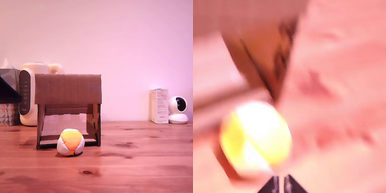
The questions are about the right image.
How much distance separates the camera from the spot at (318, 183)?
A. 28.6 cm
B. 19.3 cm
A

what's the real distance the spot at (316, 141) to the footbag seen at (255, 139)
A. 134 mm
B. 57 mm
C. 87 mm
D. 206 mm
C

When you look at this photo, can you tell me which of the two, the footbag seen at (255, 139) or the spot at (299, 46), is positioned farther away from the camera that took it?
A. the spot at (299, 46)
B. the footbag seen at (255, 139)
A

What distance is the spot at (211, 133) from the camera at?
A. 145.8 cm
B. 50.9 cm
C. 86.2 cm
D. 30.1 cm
D

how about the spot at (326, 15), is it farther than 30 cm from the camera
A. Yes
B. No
A

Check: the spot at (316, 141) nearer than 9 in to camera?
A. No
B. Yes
A

